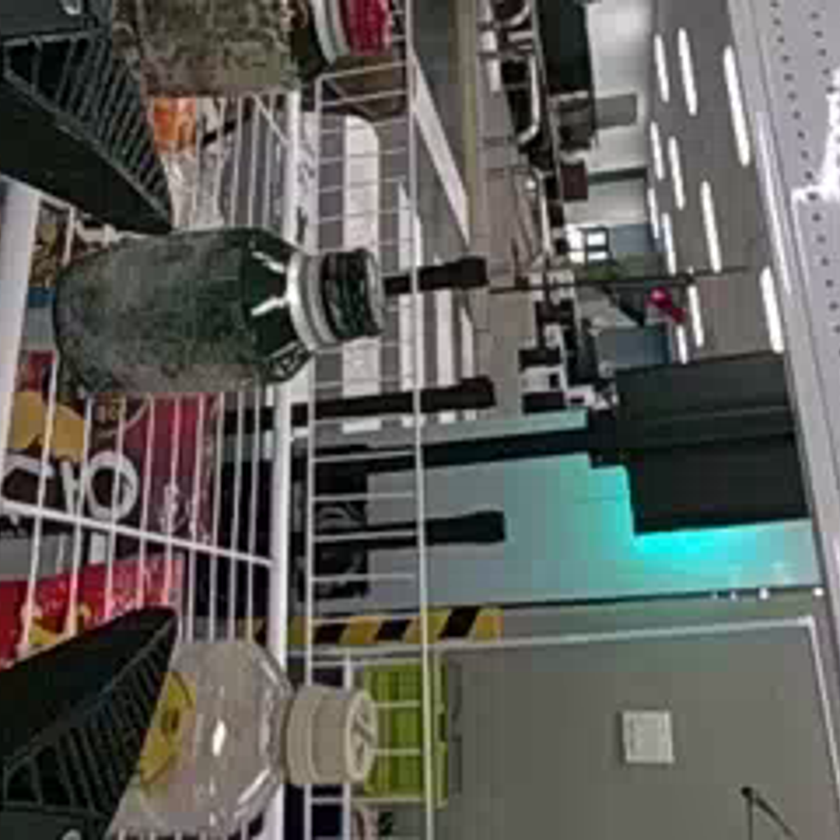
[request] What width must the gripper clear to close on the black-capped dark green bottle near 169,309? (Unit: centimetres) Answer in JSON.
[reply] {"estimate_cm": 6.6}
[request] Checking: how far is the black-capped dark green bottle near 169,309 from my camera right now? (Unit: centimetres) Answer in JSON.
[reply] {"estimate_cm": 29.8}
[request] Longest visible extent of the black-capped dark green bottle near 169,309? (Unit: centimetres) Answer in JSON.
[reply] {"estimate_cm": 13.5}
